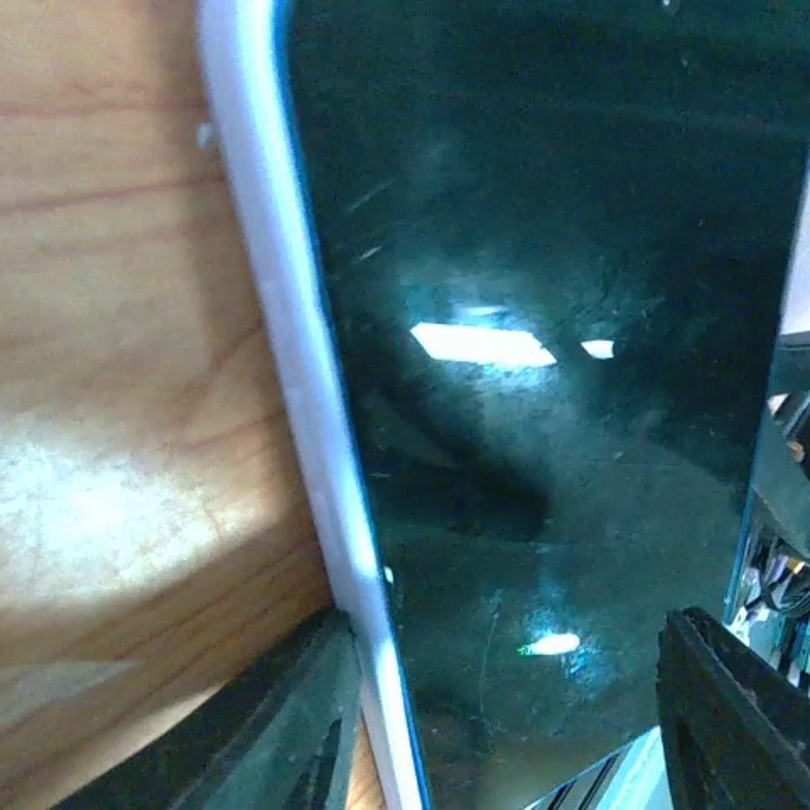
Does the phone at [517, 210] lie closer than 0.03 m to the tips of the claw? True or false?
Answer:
False
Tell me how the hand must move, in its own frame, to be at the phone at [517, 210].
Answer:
Right: 0.001 m, then up: 0.060 m, then forward: 0.007 m
